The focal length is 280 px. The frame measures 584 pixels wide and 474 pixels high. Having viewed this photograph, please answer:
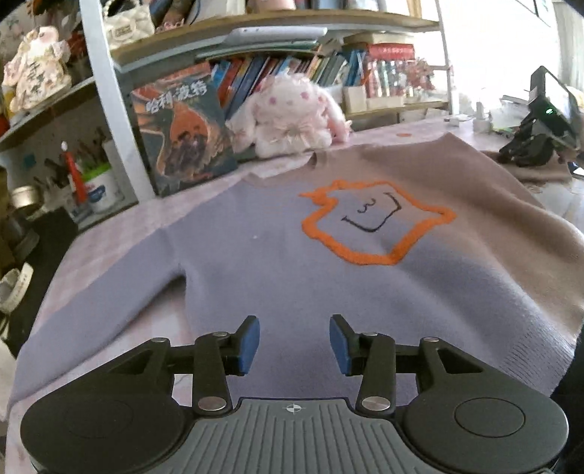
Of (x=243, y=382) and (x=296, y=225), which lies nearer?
(x=243, y=382)

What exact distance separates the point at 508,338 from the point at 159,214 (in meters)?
0.479

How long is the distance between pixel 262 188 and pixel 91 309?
0.274 meters

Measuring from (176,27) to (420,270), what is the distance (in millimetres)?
590

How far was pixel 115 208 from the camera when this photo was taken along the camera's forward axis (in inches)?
21.05

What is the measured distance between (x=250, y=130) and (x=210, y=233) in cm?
29.9

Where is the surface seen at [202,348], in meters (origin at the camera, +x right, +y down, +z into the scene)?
(-0.030, 0.037, 0.085)

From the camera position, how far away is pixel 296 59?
613 millimetres

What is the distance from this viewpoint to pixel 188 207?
42.8 centimetres

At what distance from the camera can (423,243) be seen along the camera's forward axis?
0.214 metres

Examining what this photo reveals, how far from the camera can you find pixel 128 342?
20.1 cm

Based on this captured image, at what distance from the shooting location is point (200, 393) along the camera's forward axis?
60mm

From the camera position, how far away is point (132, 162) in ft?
1.551

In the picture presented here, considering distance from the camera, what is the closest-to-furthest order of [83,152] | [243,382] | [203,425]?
[203,425] < [243,382] < [83,152]

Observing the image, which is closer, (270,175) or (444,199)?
(444,199)

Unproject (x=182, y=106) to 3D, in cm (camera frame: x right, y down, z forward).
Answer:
(-20.5, -24.9, 45.8)

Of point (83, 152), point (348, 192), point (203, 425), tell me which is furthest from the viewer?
point (83, 152)

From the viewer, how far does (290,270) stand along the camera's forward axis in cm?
23.4

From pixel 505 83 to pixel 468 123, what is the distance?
2.015ft

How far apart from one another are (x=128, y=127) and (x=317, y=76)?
47.3cm

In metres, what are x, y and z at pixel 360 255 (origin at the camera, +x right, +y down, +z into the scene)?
(0.058, 0.016, 0.230)

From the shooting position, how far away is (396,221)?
0.256 m

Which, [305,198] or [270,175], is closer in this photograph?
[305,198]
